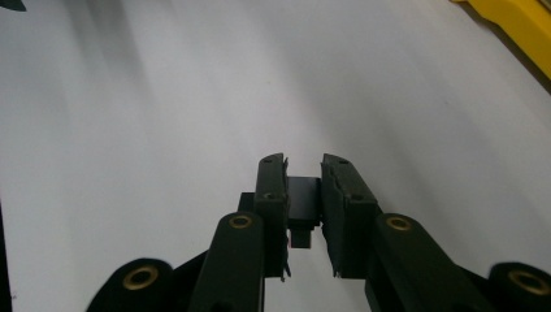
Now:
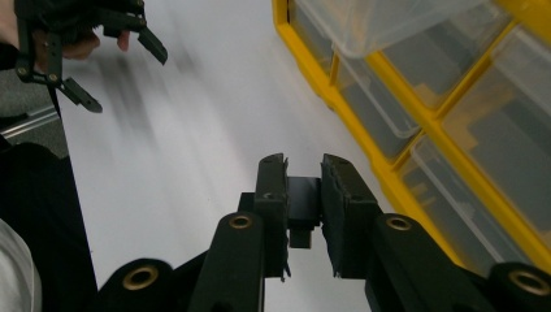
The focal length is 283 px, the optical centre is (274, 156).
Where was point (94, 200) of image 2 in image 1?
[28, 191]
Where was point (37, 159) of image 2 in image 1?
out of view
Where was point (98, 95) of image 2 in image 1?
[46, 3]
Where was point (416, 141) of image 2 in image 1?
out of view
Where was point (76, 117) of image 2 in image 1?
[5, 38]
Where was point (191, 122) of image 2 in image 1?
[213, 50]
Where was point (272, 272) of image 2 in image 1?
on the gripper
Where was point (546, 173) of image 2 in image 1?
out of view
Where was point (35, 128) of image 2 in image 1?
hidden
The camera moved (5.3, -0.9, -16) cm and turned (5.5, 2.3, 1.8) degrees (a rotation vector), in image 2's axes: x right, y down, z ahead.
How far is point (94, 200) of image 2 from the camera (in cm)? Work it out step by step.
Match in image 1: (28, 191)
Lens distortion: small
With the camera's turn undone = (28, 191) rotated by (-5.5, -2.3, -1.8) degrees = (4, 229)
Disparity in x = 4 − 94 = -90 px
Pixels from centre = 4 − 274 = -270 px
Depth = (focal length × move right − pixels from centre × move ahead) / disparity = (283 × 5.3 − (-270) × (-16)) / (-90) = (1499.9 − 4320) / (-90) = -2820.1 / (-90) = 31.3 cm
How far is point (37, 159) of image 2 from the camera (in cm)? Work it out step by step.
Match in image 1: out of view, so can't triangulate
Depth by eye ≈ 43.1 cm
